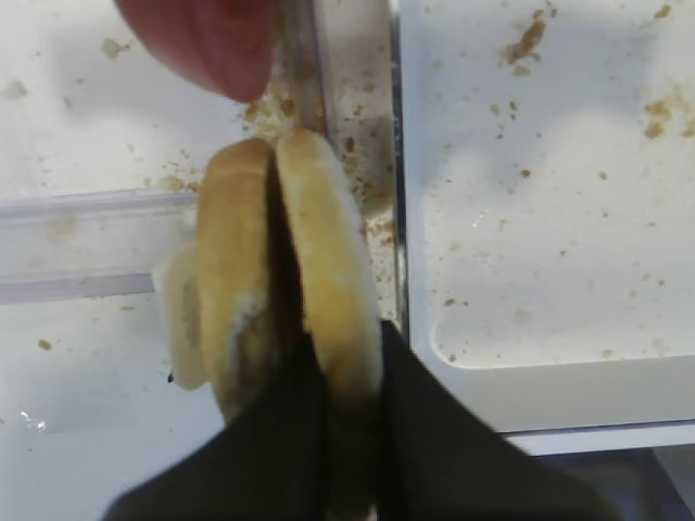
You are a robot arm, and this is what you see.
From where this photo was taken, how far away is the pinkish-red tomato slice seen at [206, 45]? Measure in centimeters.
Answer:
10.1 cm.
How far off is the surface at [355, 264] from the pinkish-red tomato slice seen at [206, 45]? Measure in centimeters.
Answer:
5.1 cm.
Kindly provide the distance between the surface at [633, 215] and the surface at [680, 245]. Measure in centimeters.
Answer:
2.2 cm.
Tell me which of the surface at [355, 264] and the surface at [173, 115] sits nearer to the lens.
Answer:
The surface at [355, 264].
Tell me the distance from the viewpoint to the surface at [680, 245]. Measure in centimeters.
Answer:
18.5 cm.
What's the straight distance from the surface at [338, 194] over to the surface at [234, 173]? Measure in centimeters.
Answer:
2.5 cm.
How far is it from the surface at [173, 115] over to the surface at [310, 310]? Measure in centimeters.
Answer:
10.5 cm.
